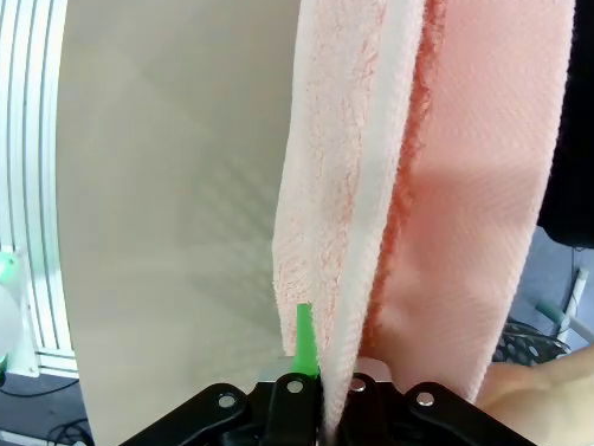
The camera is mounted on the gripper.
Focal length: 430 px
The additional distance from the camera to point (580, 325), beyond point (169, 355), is 1.136 meters.
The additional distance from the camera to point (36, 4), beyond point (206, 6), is 0.081 meters.
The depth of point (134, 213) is 0.471 meters.
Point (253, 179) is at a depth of 0.479 meters.
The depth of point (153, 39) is 0.420 meters.
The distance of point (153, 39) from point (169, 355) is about 0.389 meters.
